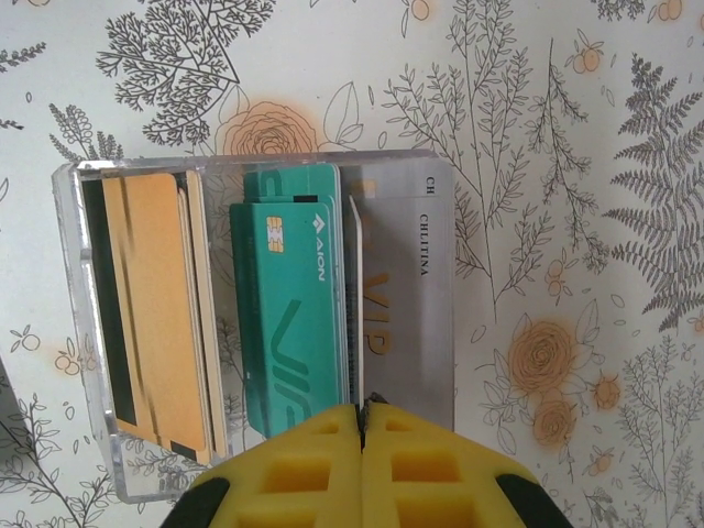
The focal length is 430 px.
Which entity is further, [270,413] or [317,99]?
[317,99]

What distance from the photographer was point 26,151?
146mm

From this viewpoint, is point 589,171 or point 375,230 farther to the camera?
point 589,171

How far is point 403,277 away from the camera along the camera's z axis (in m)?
0.128

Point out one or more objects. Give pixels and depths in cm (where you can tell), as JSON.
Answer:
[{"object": "silver-grey card", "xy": [413, 275], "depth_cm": 12.7}, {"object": "clear acrylic box", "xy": [80, 331]}, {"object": "thin rectangular plastic credit cards", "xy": [290, 331], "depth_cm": 13.4}]

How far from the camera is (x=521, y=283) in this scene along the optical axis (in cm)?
21.8

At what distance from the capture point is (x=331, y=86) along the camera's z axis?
0.573 ft

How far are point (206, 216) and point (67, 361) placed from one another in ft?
0.306

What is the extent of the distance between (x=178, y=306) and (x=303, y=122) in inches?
3.52

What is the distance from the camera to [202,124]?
6.38 inches

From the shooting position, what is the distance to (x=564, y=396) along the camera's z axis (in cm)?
23.8

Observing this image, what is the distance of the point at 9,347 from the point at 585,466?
11.57 inches

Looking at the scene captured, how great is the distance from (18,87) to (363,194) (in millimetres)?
123

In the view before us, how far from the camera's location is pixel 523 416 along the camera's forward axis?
0.758 ft

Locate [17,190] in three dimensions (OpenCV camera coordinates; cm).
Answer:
(-11.7, -2.5, 14.7)

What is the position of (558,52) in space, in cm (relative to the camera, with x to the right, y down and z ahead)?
(9.7, -10.2, 20.4)

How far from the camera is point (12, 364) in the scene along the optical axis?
155 mm

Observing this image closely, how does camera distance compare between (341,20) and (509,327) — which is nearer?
(341,20)
